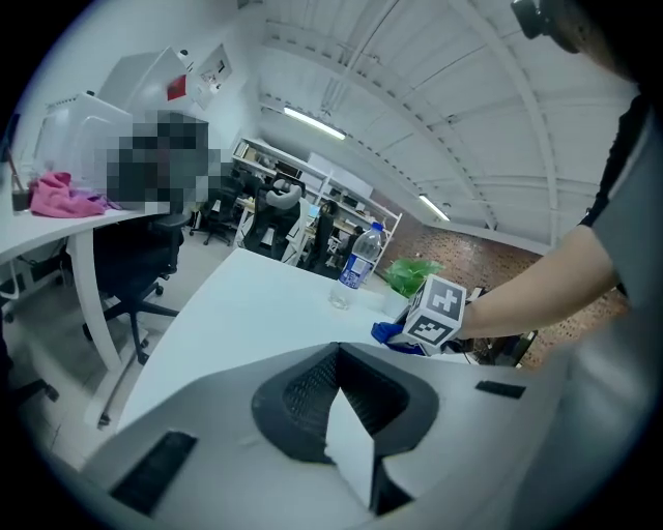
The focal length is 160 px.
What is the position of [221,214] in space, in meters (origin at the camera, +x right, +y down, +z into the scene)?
(-1.643, -0.681, 1.923)

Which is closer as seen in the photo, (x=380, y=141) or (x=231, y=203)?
(x=231, y=203)

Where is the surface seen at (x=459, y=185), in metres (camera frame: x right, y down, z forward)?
(2.639, -1.609, 2.588)

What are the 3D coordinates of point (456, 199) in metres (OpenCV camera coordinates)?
(2.990, -1.538, 3.116)

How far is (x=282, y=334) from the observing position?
0.22 meters

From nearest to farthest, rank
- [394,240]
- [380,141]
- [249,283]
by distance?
1. [249,283]
2. [380,141]
3. [394,240]

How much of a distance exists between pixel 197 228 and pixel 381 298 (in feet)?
9.97

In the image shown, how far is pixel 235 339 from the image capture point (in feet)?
0.57

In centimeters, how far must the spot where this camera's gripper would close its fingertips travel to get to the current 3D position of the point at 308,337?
16.3

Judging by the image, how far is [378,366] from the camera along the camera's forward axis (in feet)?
0.22

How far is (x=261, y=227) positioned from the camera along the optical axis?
1.41 meters

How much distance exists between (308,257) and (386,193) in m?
3.72

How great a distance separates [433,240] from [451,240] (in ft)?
1.95

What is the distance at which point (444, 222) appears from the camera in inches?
168.14

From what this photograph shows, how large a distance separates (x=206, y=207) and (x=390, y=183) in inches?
168.43

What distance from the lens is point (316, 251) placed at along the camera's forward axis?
1.55 metres

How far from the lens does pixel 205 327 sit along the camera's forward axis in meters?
0.16

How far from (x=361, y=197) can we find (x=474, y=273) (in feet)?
11.20

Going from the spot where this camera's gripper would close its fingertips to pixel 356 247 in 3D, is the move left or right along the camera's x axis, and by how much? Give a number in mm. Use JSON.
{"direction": "right", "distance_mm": 46}

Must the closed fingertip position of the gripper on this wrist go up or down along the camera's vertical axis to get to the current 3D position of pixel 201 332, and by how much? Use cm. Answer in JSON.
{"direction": "down", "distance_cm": 3.5}

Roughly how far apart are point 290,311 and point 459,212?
5.04m

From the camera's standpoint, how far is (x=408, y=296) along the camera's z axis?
46.2cm

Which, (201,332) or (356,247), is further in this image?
(356,247)

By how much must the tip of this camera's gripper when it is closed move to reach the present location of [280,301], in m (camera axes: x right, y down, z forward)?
(-0.120, 0.029, 0.196)

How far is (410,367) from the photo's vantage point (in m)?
0.06

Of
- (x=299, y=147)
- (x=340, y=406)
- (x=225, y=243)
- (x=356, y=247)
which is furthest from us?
(x=299, y=147)

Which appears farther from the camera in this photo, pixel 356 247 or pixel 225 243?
pixel 225 243
